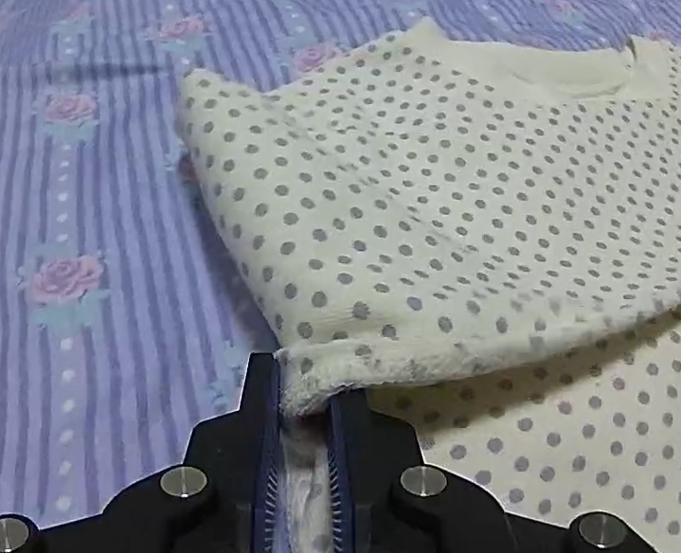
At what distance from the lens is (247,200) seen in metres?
0.134

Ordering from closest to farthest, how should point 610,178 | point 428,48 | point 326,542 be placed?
point 326,542 < point 610,178 < point 428,48

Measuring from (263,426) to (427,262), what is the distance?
5.6 cm

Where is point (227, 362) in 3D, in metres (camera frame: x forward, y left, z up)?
(0.130, 0.026, -0.020)

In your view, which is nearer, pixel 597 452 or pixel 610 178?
pixel 597 452

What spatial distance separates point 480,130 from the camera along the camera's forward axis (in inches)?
6.89

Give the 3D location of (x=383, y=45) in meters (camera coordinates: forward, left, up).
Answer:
(0.206, -0.017, 0.086)

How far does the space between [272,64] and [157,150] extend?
63 millimetres

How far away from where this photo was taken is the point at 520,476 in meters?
0.108

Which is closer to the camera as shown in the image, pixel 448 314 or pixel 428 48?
pixel 448 314

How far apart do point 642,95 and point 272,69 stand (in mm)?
148

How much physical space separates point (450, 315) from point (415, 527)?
0.176 feet

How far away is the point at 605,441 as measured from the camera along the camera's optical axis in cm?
11.2

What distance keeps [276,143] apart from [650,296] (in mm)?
103

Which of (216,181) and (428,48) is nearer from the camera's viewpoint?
(216,181)

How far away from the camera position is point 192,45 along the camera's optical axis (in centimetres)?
22.6

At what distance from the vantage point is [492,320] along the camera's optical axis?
0.121 metres

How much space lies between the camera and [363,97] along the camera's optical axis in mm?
190

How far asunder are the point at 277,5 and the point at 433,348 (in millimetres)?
206

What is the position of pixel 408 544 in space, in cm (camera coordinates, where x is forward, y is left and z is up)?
(7.3, -1.0, -3.7)

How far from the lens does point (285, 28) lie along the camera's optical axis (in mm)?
235

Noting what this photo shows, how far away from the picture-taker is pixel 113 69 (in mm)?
214

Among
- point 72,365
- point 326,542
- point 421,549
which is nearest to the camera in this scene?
point 421,549
